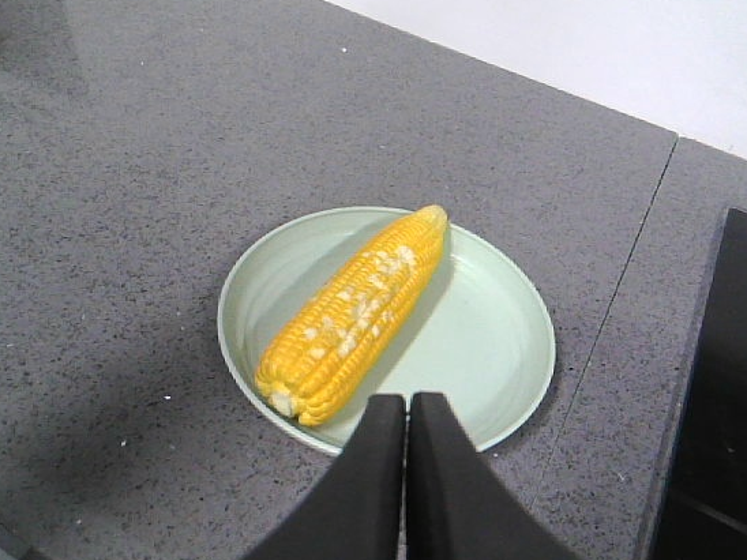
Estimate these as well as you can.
Planning a pinch grasp on the corn cob at (323, 350): how wide is it? [inches] Format: JSON
Answer:
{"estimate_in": 1.8}
How far do you reckon the corn cob at (323, 350) is from the mint-green plate at (475, 342)? [inches] Format: JSON
Answer:
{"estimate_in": 4.6}
Is the mint-green plate at (475, 342) or the corn cob at (323, 350) the nearer one? Format: JSON
Answer:
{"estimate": "corn cob"}
